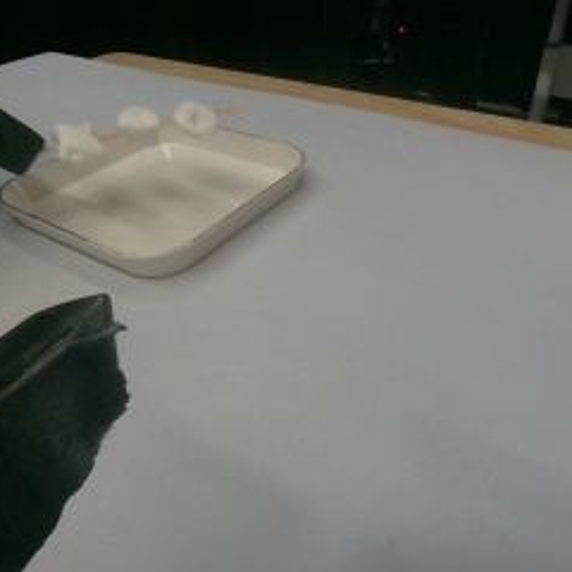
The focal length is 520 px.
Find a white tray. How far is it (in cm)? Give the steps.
Position in the image: (144, 206)
Opposite edges: (57, 240), (289, 145)
Size in pixels = √((289 - 57)² + (240 - 145)²) = 251 px
Physical size ≈ 15.6 cm
Distance from the camera = focal length · physical size / size in pixels = 520 · 15.6 / 251 = 32.3 cm
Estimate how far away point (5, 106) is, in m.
0.487
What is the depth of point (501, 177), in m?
0.343
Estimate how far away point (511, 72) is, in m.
1.614
